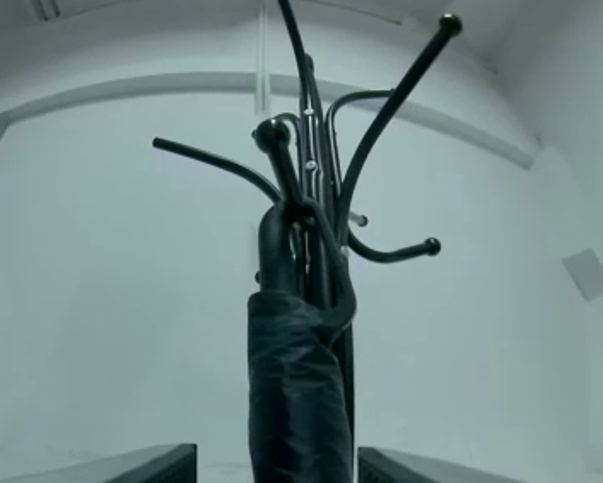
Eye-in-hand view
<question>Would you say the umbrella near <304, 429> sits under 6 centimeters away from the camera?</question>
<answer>No.</answer>
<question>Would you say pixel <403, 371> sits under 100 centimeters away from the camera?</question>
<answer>Yes.</answer>
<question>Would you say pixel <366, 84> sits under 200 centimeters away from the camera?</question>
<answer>Yes.</answer>
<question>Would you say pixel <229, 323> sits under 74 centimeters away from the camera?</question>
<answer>Yes.</answer>
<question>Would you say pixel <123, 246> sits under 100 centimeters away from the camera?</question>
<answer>Yes.</answer>
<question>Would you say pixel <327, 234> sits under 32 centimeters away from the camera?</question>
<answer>Yes.</answer>
